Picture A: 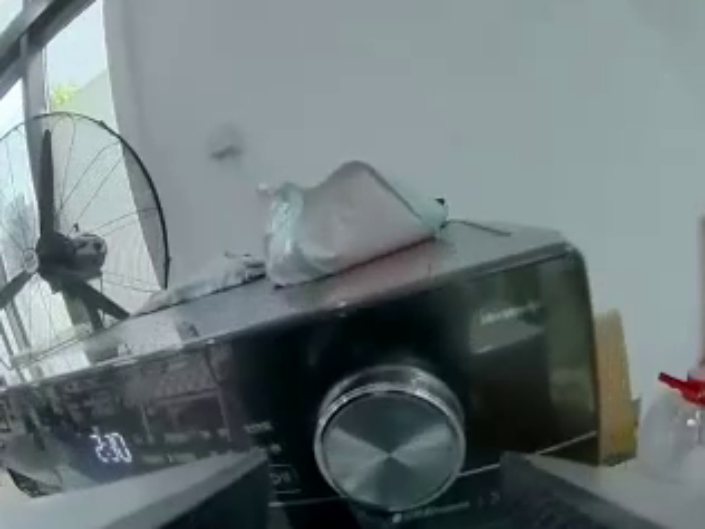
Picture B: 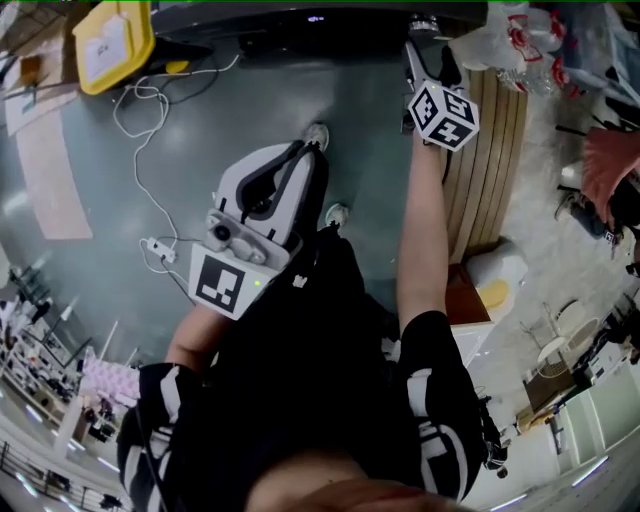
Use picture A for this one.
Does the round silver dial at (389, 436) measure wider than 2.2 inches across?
yes
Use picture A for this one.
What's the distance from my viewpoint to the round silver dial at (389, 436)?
The camera is separated from the round silver dial at (389, 436) by 5.8 inches.
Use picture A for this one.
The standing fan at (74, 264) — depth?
The camera is separated from the standing fan at (74, 264) by 31.5 inches.
